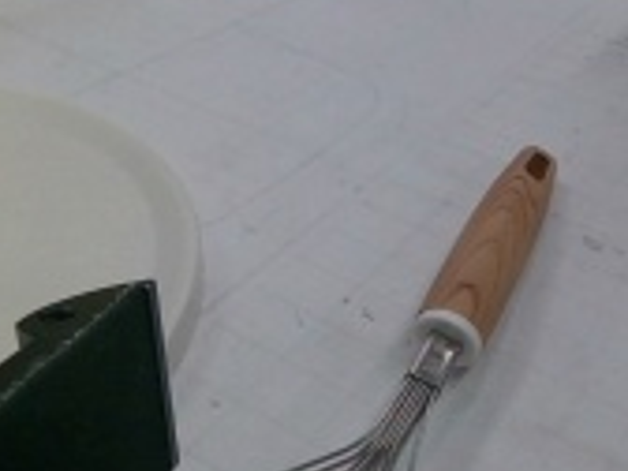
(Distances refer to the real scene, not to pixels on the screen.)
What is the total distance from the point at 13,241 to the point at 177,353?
6.5 centimetres

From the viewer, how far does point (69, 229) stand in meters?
0.267

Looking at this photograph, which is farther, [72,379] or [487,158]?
[487,158]

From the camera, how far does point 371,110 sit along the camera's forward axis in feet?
1.175

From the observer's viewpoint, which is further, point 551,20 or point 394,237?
point 551,20

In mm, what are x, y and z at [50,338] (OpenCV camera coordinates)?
(-24, 10, 82)

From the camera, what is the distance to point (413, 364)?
236mm

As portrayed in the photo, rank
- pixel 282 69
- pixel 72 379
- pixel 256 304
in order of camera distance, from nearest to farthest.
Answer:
pixel 72 379 < pixel 256 304 < pixel 282 69

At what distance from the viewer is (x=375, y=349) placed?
24.1 centimetres

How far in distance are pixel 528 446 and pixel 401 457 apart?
0.035m

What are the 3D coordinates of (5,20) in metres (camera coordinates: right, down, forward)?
(-0.135, -0.096, 0.403)

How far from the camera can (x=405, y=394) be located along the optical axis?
0.218 meters

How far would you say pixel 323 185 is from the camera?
31.0 cm

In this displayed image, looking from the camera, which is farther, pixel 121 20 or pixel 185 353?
pixel 121 20

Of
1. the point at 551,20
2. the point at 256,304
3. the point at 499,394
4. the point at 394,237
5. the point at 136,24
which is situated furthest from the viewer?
the point at 551,20

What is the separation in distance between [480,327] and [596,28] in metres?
0.297

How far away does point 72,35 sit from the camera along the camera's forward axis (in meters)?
0.397

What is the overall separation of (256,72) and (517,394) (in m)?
0.209

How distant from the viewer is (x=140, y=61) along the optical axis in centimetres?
37.9

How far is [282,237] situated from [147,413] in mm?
192

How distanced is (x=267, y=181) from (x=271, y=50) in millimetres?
111

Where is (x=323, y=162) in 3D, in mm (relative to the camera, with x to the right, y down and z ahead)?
(5, -28, 322)

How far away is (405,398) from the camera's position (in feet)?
0.712
